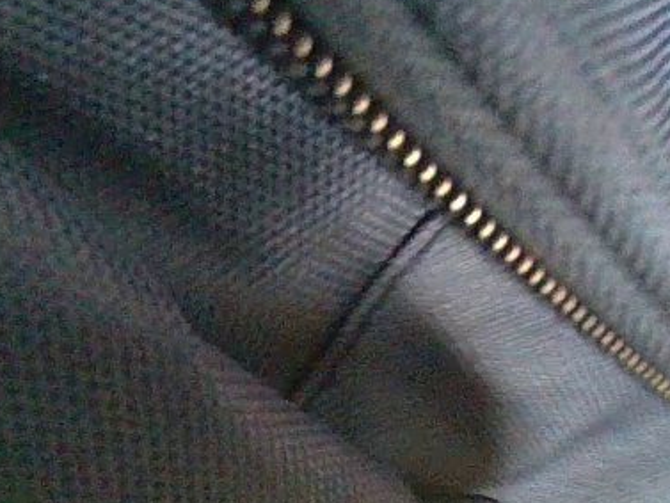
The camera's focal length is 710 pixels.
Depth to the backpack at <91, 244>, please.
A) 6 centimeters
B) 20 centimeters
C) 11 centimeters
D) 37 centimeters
A) 6 centimeters
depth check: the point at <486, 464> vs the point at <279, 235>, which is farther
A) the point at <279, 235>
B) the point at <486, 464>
B) the point at <486, 464>
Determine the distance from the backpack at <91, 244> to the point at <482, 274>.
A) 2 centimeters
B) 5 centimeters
B) 5 centimeters
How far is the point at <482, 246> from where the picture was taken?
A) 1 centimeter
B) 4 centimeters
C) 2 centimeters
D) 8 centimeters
D) 8 centimeters
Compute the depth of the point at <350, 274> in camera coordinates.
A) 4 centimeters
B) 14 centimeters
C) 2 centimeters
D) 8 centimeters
D) 8 centimeters
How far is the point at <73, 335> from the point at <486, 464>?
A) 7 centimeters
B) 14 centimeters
A) 7 centimeters
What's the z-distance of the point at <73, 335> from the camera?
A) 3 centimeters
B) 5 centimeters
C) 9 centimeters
B) 5 centimeters
